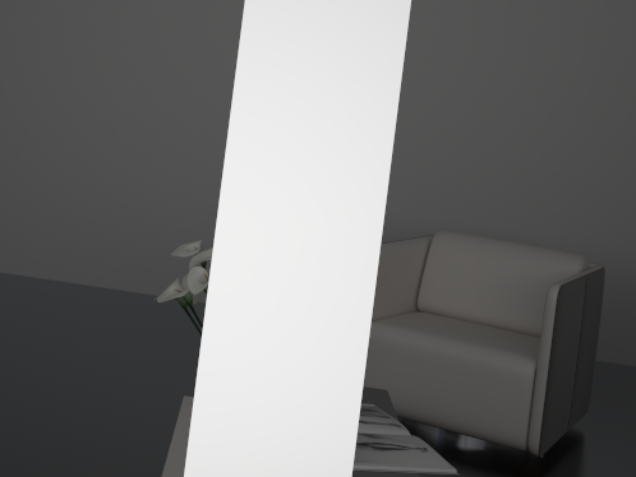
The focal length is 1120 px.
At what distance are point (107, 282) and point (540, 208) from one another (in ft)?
7.89

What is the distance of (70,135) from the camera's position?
6206 mm

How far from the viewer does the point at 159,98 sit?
6.18 metres

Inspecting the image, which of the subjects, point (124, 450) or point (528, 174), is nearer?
point (124, 450)

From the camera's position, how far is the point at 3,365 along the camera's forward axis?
14.7 ft

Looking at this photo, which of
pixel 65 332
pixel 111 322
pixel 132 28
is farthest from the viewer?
pixel 132 28

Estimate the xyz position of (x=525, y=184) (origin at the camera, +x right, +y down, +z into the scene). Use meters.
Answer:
(1.12, -0.30, 6.25)

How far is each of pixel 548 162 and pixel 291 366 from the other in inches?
230

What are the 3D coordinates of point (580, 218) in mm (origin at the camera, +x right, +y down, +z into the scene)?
(1402, -120, 6270)

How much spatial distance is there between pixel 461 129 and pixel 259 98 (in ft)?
18.8

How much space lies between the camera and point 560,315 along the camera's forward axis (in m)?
4.17

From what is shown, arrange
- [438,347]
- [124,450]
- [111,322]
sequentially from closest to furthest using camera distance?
1. [124,450]
2. [438,347]
3. [111,322]

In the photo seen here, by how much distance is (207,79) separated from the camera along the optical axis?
6.17 meters

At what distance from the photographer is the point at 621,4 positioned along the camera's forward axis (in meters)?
6.13

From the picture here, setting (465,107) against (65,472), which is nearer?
(65,472)

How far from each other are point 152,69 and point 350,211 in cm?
576

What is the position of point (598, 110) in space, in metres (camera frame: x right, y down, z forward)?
(1.50, -0.70, 6.20)

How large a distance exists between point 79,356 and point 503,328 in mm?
1755

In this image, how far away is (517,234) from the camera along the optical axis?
6.28 meters

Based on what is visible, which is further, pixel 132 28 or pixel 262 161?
pixel 132 28

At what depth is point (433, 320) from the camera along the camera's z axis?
4694 millimetres

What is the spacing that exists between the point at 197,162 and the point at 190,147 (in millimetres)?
92

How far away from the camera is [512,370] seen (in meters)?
4.20
